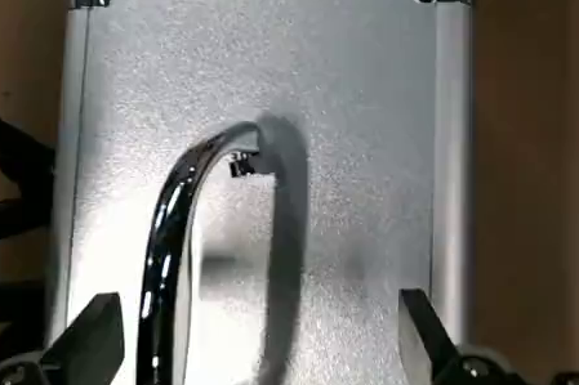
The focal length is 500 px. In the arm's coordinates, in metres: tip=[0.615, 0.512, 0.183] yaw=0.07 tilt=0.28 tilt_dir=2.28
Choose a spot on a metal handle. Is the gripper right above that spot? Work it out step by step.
Metal handle: pixel (174, 263)
Where the gripper would land: (276, 285)
Offset right in the picture ≈ -0.017 m
Offset up in the picture ≈ 0.015 m
Picture right, in the arm's axes = (cos(yaw), sin(yaw)) = (cos(0.07), sin(0.07)) = (0.998, 0.070)
Picture up, in the arm's axes = (-sin(yaw), cos(yaw)) = (-0.070, 0.998)
Move = offset right * picture right + offset up * picture up = -0.017 * (0.998, 0.070) + 0.015 * (-0.070, 0.998) = (-0.018, 0.014) m
Target = tip + move = (0.615, 0.512) + (-0.018, 0.014) = (0.597, 0.526) m
Length of the move = sqrt((-0.018)^2 + 0.014^2) = 0.023 m
Lined up (within 0.02 m)? 0.023 >= 0.02, so no
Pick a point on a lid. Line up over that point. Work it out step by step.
Lid: pixel (266, 174)
Where the gripper would land: (276, 285)
Offset right in the picture ≈ -0.002 m
Offset up in the picture ≈ 0.039 m
Picture right, in the arm's axes = (cos(yaw), sin(yaw)) = (cos(0.07), sin(0.07)) = (0.998, 0.070)
Picture up, in the arm's axes = (-sin(yaw), cos(yaw)) = (-0.070, 0.998)
Move = offset right * picture right + offset up * picture up = -0.002 * (0.998, 0.070) + 0.039 * (-0.070, 0.998) = (-0.005, 0.039) m
Target = tip + move = (0.615, 0.512) + (-0.005, 0.039) = (0.610, 0.551) m
Length of the move = sqrt((-0.005)^2 + 0.039^2) = 0.039 m
Already lined up (within 0.02 m)? 0.039 >= 0.02, so no
